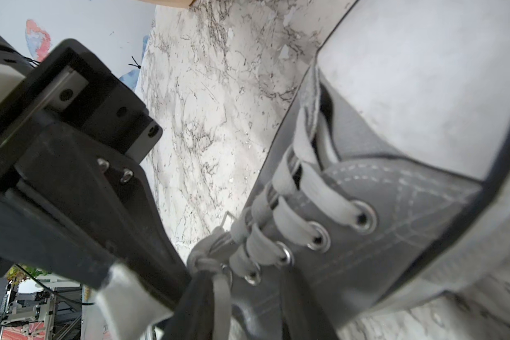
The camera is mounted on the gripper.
How should I move, left or right, to get my gripper in line with the shoe?

right

Up-down offset from the TCP line to the shoe, per the wrist camera, in centimeters? Digits only. Count down as positive.

-5.8

